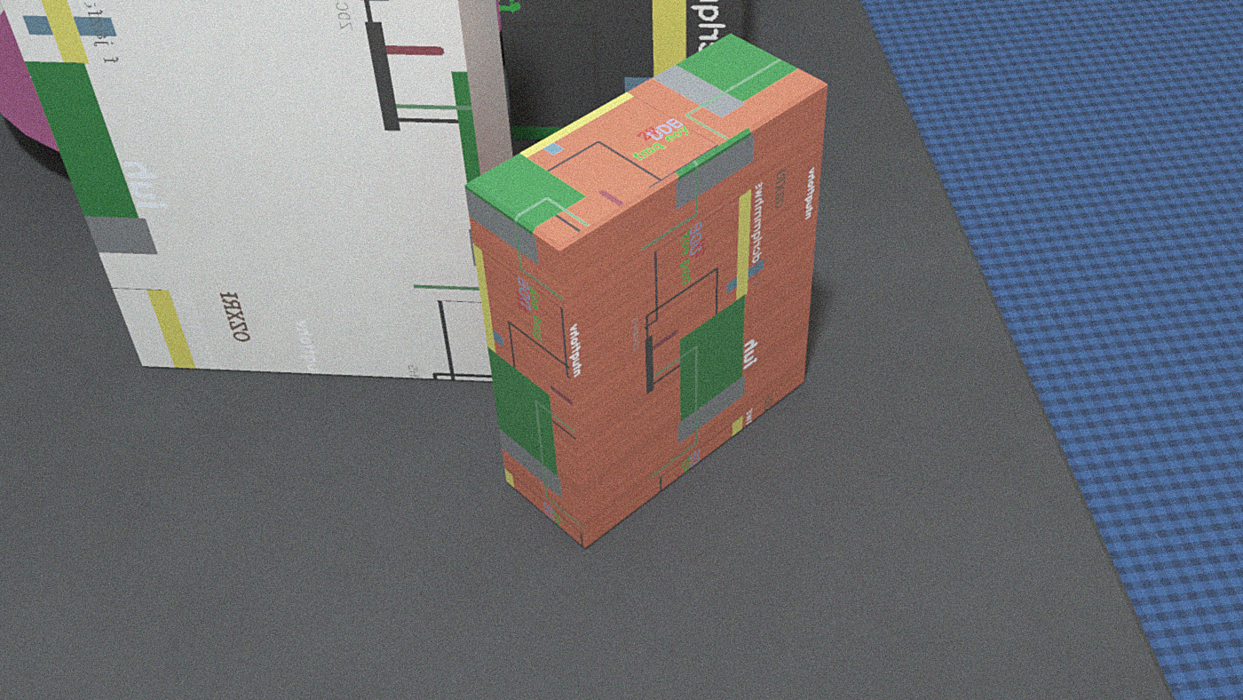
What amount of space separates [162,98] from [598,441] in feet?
0.393

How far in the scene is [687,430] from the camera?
326 millimetres

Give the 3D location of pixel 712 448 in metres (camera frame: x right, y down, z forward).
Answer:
(0.022, 0.023, 0.339)

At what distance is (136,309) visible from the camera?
35.3 cm

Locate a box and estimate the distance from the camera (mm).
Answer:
(649,279), 283 mm

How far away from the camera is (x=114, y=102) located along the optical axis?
0.308 m

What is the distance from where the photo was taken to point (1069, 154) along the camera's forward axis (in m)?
1.600

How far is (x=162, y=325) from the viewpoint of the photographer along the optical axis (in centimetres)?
35.6

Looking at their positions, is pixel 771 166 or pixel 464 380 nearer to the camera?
pixel 771 166

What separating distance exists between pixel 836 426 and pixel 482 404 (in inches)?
3.46

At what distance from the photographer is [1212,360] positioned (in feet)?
4.473

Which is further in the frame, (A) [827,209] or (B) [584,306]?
(A) [827,209]

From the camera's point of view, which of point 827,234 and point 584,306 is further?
point 827,234

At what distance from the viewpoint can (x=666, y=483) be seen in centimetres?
33.2

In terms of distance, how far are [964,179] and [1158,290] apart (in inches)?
9.83

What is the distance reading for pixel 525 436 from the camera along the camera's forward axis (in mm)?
313

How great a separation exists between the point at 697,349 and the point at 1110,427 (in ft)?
3.574

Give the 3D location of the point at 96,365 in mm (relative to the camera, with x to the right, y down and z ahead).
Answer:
(-137, 4, 369)
